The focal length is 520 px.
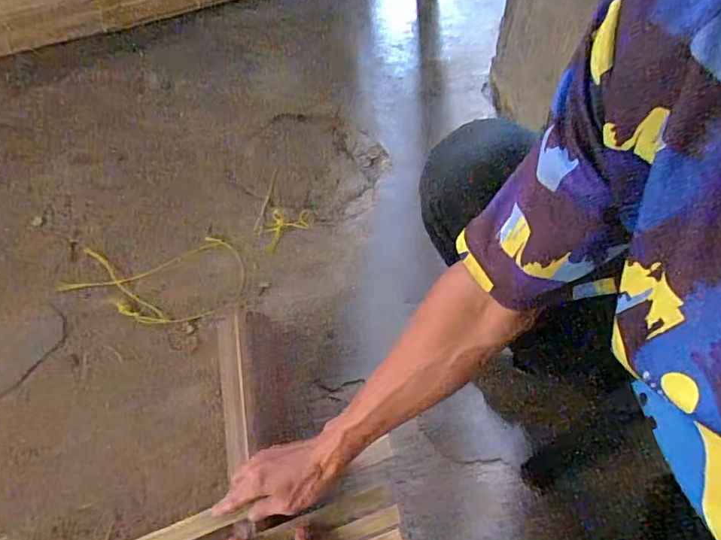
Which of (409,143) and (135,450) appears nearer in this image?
(135,450)

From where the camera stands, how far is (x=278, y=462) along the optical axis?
0.481m

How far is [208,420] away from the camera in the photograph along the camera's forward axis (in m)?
0.643

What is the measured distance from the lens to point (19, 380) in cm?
67.2

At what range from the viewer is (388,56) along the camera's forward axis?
950 millimetres

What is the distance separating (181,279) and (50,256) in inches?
8.38

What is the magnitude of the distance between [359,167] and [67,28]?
683mm

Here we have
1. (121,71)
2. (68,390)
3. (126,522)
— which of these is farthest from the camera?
(121,71)

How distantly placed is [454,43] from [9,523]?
0.979m

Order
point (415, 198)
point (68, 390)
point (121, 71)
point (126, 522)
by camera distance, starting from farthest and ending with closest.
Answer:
point (121, 71), point (415, 198), point (68, 390), point (126, 522)

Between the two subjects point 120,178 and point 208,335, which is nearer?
point 208,335

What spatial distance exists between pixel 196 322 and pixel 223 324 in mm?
39

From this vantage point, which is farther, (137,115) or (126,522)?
(137,115)

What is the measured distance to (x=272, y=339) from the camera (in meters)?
0.693

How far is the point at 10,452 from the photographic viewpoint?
0.626 metres

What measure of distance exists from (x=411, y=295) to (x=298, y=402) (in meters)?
0.207

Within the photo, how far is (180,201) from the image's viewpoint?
0.807 meters

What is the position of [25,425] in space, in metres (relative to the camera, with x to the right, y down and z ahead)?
(-0.414, 0.192, 0.644)

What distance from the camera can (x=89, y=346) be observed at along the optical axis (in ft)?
2.259

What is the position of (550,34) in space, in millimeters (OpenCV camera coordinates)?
(255, -316, 697)

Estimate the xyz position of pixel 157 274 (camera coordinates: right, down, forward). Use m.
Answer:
(-0.286, 0.007, 0.734)

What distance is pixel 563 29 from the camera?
2.212 ft

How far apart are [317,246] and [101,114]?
48.8 centimetres
